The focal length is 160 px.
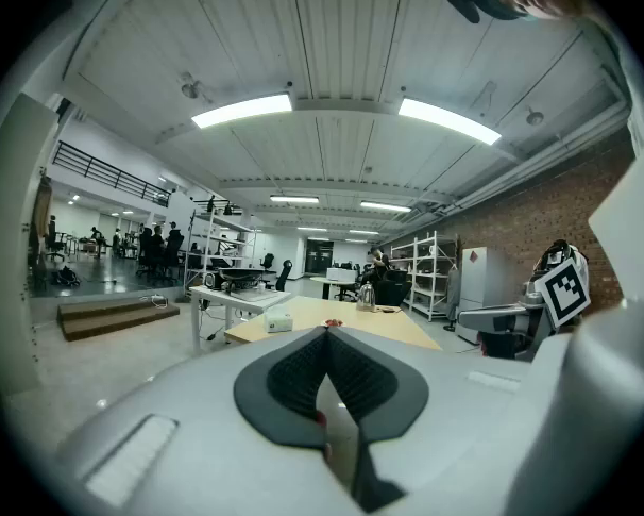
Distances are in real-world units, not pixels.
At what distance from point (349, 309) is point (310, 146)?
234.6 centimetres

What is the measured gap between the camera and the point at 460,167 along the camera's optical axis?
1996 millimetres

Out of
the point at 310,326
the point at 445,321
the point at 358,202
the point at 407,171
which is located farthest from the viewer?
the point at 358,202

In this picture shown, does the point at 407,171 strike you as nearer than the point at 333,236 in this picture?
Yes

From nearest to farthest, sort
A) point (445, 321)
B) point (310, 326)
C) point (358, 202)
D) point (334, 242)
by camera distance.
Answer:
point (310, 326), point (445, 321), point (358, 202), point (334, 242)

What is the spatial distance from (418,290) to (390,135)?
3.673 metres

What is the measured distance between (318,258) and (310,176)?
118.72 inches

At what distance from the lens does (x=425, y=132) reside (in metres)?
1.526

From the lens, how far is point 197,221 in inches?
116.57

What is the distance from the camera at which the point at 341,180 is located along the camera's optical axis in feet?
10.315

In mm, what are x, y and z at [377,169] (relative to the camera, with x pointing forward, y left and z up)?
(2618, -1027, 1619)

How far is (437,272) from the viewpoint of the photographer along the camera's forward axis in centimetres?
335.9

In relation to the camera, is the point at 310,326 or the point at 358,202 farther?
the point at 358,202

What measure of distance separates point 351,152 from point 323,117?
2.630 ft

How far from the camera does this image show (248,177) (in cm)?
320.3

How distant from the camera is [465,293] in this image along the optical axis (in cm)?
208.4

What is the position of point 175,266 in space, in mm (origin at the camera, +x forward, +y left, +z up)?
(2952, 3356, -232)

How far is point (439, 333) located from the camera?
2.367 m

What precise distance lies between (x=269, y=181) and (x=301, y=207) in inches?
67.41

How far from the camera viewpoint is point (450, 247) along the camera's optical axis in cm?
317.8

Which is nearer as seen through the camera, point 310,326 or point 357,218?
point 310,326

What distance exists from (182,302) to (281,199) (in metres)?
3.101

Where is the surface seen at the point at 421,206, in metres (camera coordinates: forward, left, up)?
(3.637, -2.573, 1.304)
